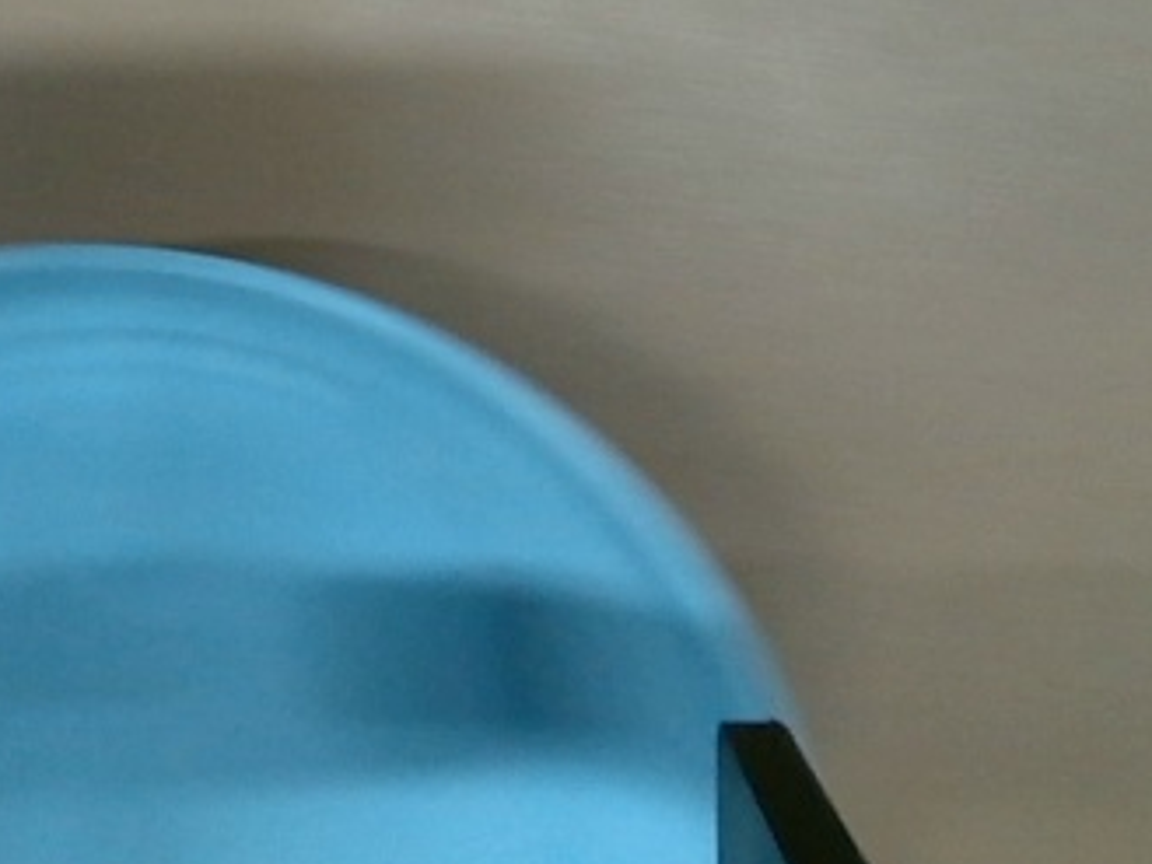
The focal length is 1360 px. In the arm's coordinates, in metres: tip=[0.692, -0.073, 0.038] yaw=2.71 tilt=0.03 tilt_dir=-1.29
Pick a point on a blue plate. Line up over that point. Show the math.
Blue plate: pixel (281, 638)
Going straight down, the gripper lands at: (340, 623)
Offset right in the image: about -0.010 m
Offset up in the image: about -0.003 m
Image right, in the arm's axes = (cos(yaw), sin(yaw)) = (cos(2.71), sin(2.71)) = (-0.908, 0.418)
Image up, in the arm's axes = (-sin(yaw), cos(yaw)) = (-0.418, -0.908)
Move = offset right * image right + offset up * image up = -0.010 * (-0.908, 0.418) + (-0.003) * (-0.418, -0.908) = (0.010, -0.001) m
New position = tip + move = (0.692, -0.073) + (0.010, -0.001) = (0.702, -0.074) m
Length of the move = sqrt(0.010^2 + (-0.001)^2) = 0.010 m
Lined up before the move (within 0.02 m)? 0.010 < 0.02, so yes
